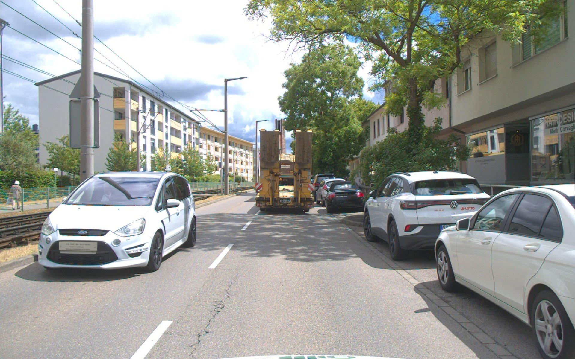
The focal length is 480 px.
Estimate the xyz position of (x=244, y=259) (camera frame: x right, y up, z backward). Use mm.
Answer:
(-905, -1492, -9098)

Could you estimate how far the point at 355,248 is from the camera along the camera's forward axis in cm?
1076

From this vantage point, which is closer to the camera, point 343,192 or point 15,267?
point 15,267

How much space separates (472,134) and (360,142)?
25.6 m

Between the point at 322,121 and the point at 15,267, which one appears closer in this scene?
the point at 15,267

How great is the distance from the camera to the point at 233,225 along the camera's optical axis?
15.8 m

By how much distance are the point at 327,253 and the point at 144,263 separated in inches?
156

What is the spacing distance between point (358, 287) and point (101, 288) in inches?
143

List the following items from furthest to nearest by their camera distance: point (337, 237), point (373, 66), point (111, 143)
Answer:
point (111, 143) → point (373, 66) → point (337, 237)

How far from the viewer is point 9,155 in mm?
32877

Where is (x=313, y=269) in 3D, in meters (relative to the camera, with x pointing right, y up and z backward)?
(0.36, -1.51, -8.27)

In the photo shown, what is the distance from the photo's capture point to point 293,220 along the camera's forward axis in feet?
57.7

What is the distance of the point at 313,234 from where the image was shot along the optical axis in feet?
44.1

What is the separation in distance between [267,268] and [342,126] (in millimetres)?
42244

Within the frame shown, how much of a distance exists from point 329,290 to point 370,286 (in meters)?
0.69

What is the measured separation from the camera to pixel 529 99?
15.4 meters

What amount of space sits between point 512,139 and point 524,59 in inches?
123

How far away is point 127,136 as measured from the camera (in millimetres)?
63852

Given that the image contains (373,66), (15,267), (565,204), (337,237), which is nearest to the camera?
(565,204)

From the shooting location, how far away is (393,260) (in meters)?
9.24

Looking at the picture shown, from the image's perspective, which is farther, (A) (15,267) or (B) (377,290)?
(A) (15,267)

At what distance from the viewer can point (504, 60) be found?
16883mm

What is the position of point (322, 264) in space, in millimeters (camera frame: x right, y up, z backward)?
(555, -1505, -8727)
